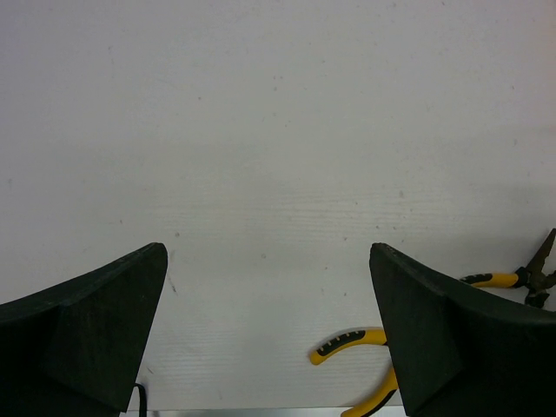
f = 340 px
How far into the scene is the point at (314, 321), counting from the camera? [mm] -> 334
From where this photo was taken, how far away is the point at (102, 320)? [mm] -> 97
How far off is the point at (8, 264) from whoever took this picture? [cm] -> 33.7
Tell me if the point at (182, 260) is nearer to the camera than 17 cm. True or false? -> False
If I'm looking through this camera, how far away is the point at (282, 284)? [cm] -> 33.9
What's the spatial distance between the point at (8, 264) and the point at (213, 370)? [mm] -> 232
